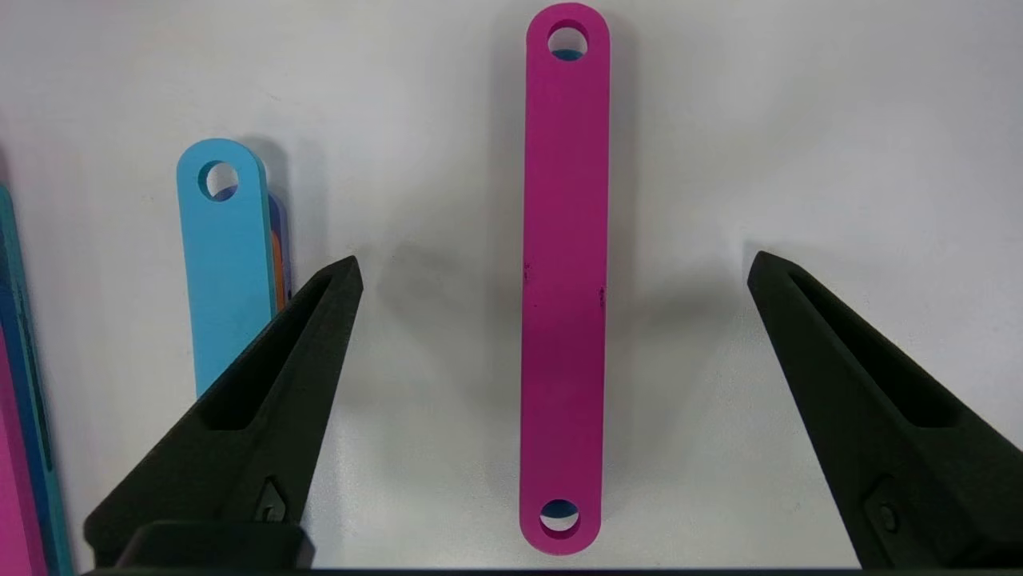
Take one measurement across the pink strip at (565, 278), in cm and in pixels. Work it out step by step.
True size ≈ 1.9 cm
Opposite edges: (523, 278), (607, 279)
Size in the image = √((607 - 523)² + (279 - 278)²) = 84 px
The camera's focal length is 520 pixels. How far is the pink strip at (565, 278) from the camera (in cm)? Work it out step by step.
Distance = focal length · true size / size in the image = 520 · 1.9 / 84 = 11.8 cm
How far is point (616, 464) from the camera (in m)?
0.132
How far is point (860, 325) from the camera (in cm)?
9.5
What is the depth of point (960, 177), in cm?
12.7
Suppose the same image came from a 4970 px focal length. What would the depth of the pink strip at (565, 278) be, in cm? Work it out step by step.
Distance = focal length · true size / size in the image = 4970 · 1.9 / 84 = 112.4 cm
